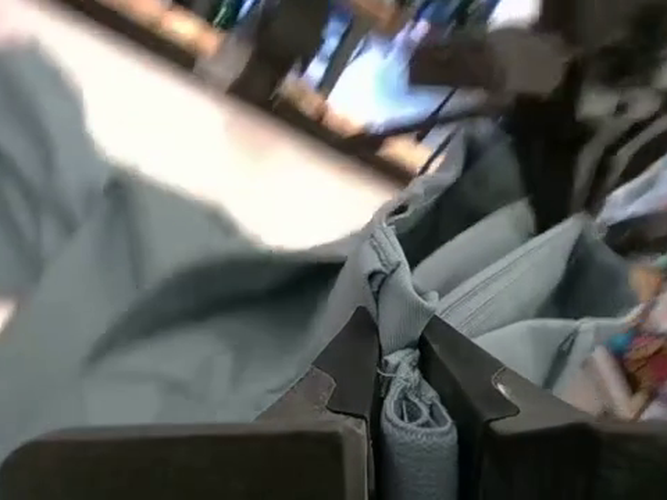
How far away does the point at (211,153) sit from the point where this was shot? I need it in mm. It's 529 mm away.
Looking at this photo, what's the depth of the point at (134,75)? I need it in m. I'd say 0.564 m.
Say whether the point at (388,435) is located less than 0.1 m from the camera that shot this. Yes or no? yes
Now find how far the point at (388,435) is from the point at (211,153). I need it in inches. That's roughly 19.9 in.
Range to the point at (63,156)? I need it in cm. Approximately 38.1 cm.
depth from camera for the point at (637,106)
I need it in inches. About 7.6 in.
